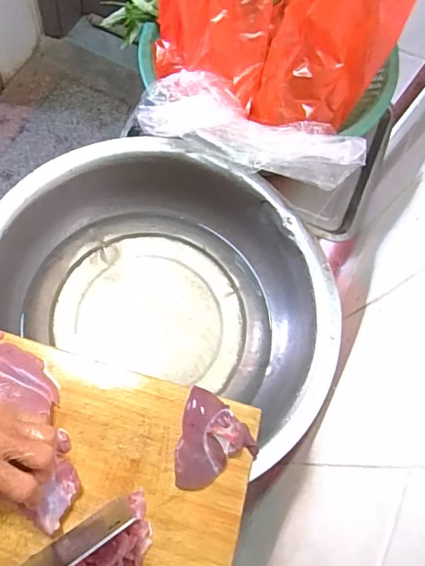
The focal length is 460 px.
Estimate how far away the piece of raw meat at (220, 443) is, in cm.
44.6
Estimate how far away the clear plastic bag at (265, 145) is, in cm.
58.2
